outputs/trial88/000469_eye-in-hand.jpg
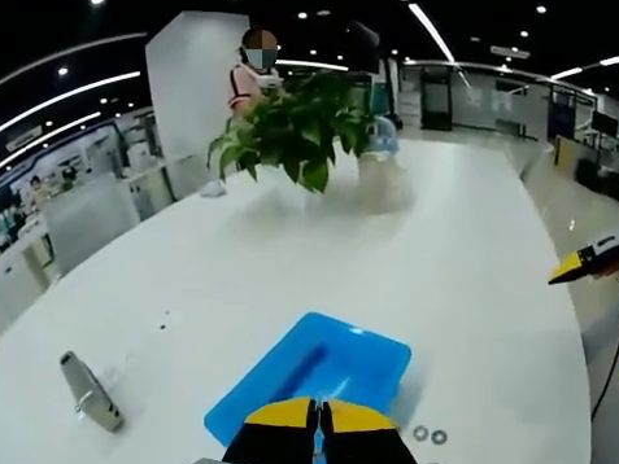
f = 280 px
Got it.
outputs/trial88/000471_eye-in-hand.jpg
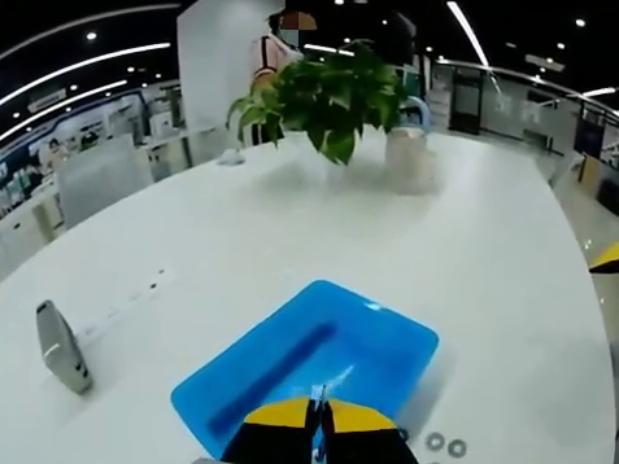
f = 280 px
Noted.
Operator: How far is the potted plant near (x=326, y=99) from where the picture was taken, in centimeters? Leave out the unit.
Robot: 49.1
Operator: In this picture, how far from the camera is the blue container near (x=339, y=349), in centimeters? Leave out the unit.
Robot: 23.6
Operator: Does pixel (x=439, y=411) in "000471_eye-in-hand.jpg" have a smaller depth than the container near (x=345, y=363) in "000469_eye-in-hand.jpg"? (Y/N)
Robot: Y
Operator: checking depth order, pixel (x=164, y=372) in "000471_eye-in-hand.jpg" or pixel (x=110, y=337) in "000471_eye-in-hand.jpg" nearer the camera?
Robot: pixel (x=164, y=372) in "000471_eye-in-hand.jpg"
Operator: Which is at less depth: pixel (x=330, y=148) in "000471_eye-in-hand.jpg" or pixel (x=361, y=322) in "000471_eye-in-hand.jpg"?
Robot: pixel (x=361, y=322) in "000471_eye-in-hand.jpg"
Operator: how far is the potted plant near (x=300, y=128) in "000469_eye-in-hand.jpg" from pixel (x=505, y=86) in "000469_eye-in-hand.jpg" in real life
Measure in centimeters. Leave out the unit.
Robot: 618.3
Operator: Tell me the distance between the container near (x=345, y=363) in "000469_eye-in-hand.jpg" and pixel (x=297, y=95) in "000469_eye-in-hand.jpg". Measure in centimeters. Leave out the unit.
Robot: 52.7
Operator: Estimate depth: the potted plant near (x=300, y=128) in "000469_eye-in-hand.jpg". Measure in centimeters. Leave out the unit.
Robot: 51.2
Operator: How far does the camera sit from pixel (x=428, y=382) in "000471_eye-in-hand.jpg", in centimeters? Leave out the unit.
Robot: 19.3
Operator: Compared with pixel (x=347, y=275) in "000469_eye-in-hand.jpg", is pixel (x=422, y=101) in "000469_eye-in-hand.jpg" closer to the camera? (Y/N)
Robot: N
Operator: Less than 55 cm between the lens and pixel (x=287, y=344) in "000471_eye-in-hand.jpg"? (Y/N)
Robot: Y
